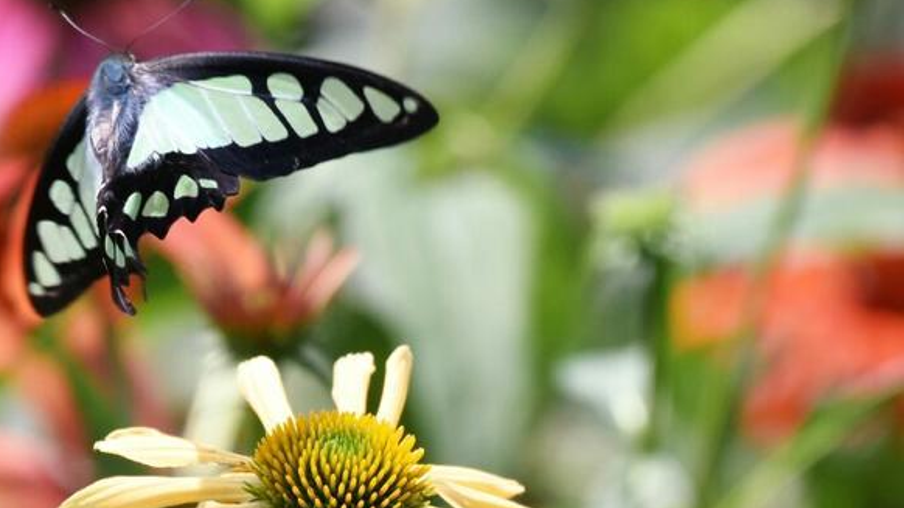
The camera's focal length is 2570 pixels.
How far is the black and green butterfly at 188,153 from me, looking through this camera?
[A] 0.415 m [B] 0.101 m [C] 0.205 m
[A] 0.415 m
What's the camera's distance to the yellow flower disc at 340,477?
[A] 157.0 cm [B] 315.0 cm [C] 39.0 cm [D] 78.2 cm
[C] 39.0 cm
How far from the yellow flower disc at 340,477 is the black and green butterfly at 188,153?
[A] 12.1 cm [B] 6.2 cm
[B] 6.2 cm
